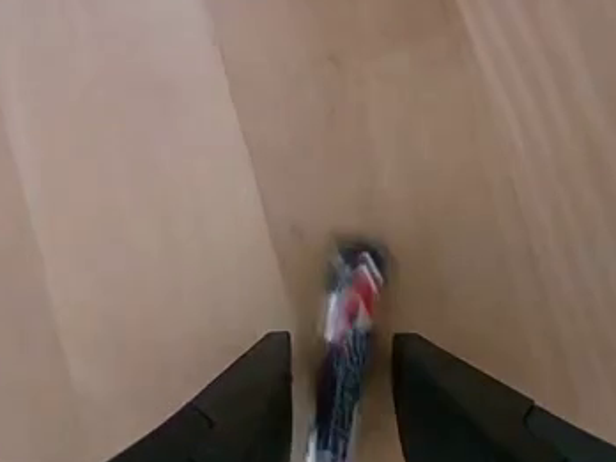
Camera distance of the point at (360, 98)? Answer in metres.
Roughly 0.11 metres.
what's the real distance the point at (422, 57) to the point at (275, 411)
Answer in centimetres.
Roughly 7 centimetres.
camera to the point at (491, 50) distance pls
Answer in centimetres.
Roughly 11 centimetres.
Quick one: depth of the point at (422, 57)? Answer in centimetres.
Roughly 11 centimetres.
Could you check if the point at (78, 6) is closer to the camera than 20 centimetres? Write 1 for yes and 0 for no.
1
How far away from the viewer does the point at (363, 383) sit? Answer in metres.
Roughly 0.11 metres.
